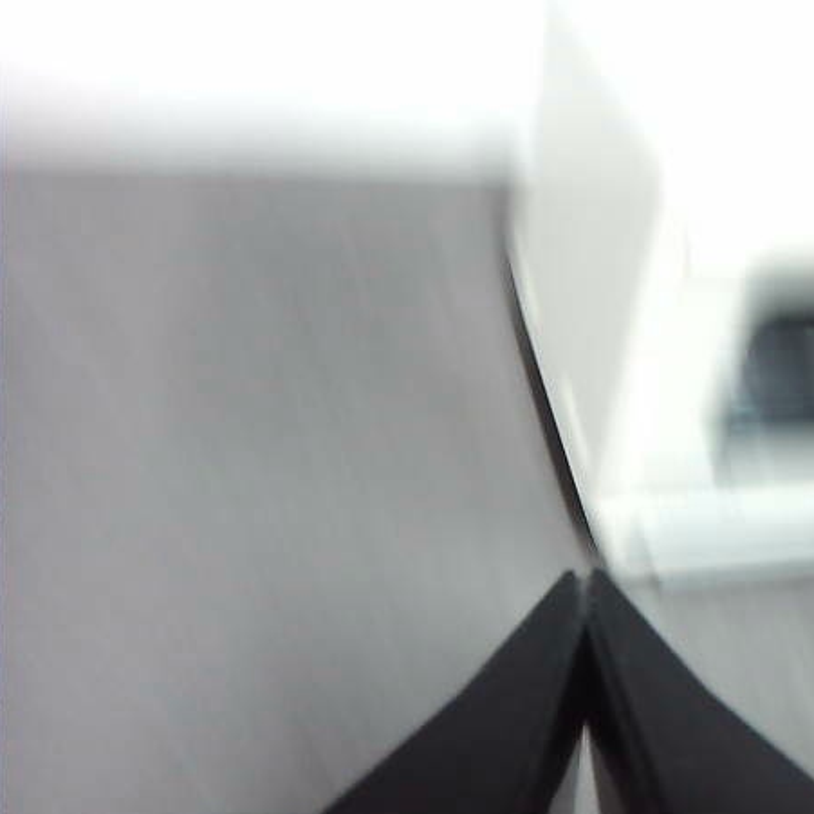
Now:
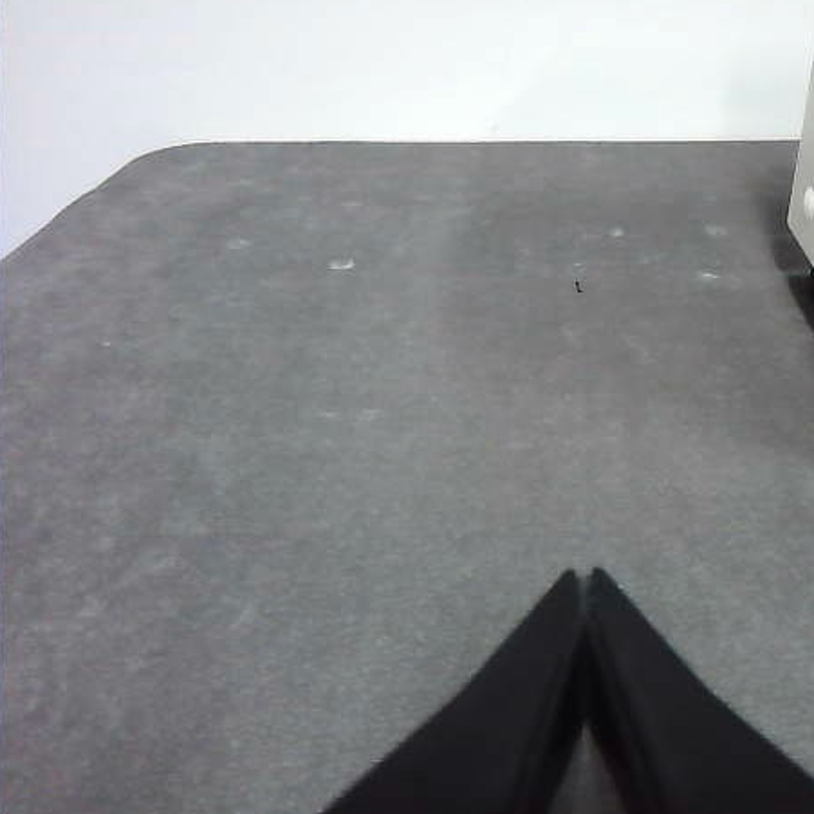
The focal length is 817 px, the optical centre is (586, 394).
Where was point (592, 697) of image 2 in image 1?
on the gripper
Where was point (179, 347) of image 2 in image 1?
out of view
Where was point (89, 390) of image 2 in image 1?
out of view
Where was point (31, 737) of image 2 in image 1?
out of view
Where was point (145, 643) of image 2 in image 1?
out of view
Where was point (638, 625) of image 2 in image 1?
on the gripper
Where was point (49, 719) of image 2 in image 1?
out of view
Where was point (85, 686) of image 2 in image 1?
out of view
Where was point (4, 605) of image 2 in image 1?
out of view
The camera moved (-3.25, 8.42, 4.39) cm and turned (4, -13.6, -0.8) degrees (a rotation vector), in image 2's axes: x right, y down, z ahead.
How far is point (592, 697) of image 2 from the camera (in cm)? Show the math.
Same point in image 1: it moves with the camera, so can't triangulate
Estimated depth ~ 11.5 cm
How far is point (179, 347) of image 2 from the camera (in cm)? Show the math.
Same point in image 1: out of view, so can't triangulate
Estimated depth ~ 41.5 cm
